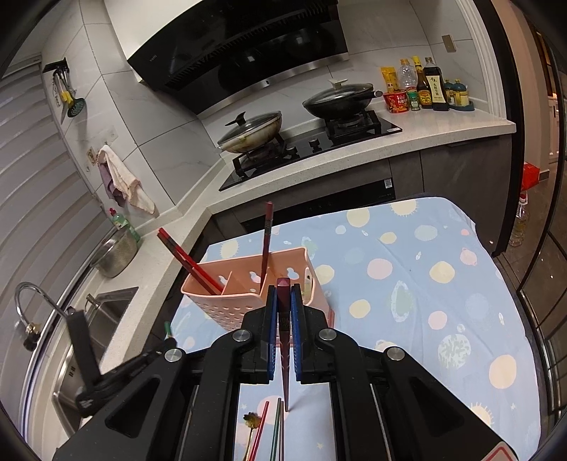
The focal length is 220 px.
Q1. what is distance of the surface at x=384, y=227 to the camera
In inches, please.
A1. 17 inches

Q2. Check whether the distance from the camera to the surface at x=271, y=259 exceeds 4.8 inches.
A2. yes

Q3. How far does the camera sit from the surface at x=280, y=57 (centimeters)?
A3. 78 centimeters

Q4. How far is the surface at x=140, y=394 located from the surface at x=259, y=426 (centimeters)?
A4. 27 centimeters

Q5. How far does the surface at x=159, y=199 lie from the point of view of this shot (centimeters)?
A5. 80 centimeters

